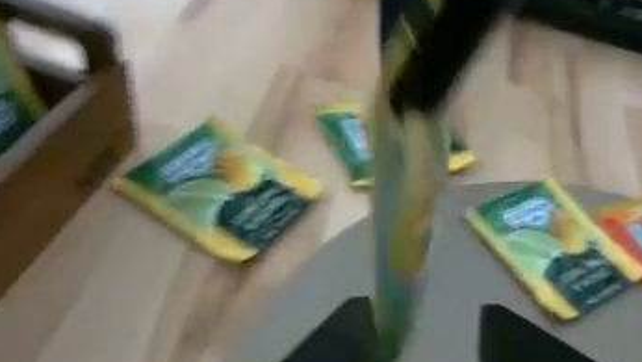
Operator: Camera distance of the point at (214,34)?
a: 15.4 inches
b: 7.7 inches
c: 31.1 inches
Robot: a
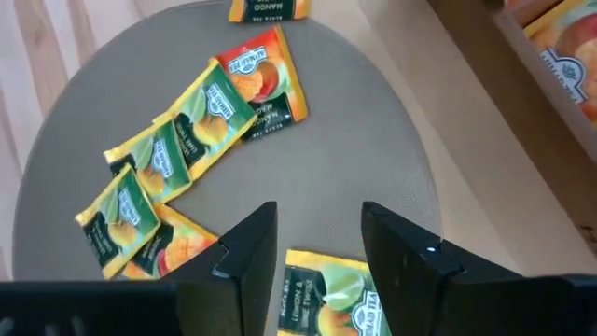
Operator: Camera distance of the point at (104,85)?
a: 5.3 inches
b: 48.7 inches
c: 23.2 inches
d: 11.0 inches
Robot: d
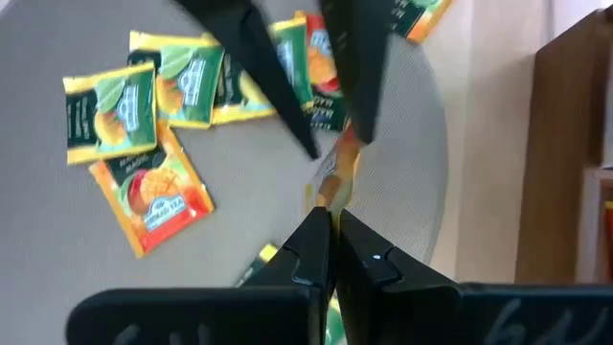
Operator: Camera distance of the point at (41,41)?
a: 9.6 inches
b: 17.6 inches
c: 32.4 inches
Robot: a
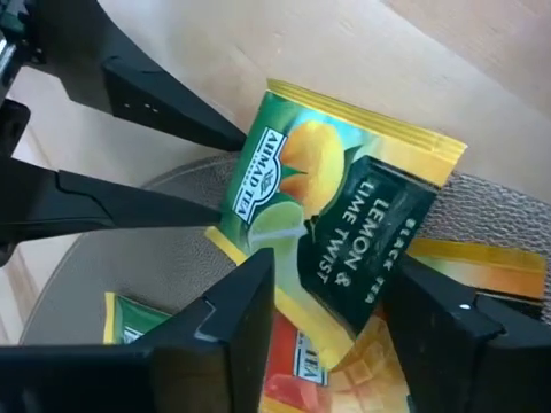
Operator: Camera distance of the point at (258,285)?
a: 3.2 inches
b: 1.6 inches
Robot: a
